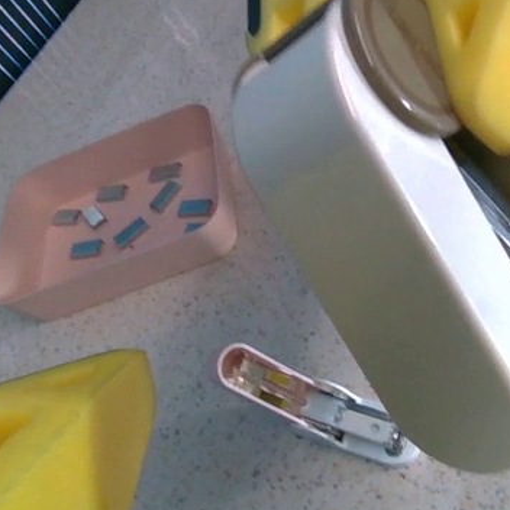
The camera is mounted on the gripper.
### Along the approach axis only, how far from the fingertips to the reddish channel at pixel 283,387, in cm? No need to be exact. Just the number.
14

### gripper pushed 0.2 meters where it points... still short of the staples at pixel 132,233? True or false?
True.

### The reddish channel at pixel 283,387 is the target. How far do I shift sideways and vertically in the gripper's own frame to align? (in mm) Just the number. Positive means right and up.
[-30, -157]

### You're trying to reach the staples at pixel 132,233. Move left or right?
left

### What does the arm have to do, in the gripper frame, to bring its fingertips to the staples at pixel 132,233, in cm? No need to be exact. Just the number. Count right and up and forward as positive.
[-16, -16, 30]

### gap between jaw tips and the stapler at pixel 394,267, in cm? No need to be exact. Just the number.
3

